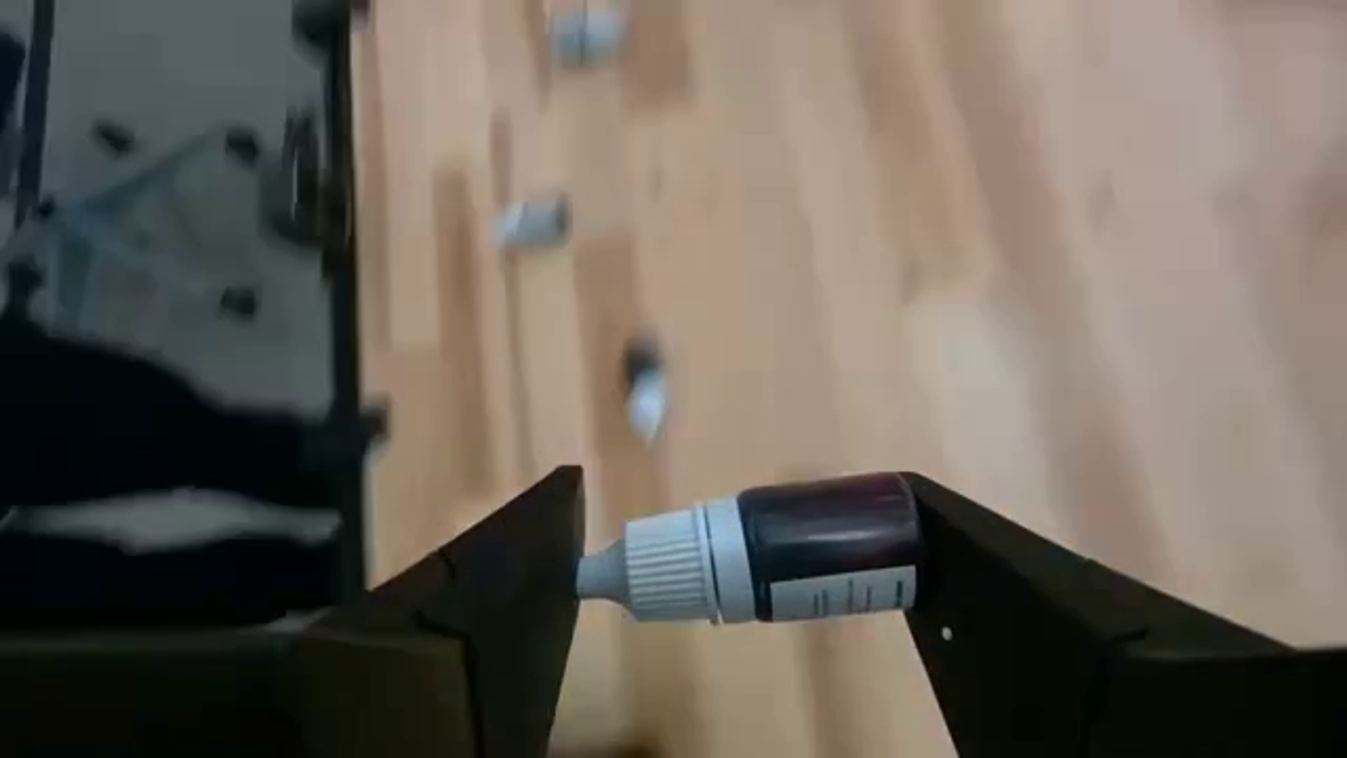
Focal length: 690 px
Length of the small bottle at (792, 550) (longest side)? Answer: 0.046 metres
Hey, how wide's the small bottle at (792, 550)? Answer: 0.016 metres
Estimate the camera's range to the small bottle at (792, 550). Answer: 0.087 metres
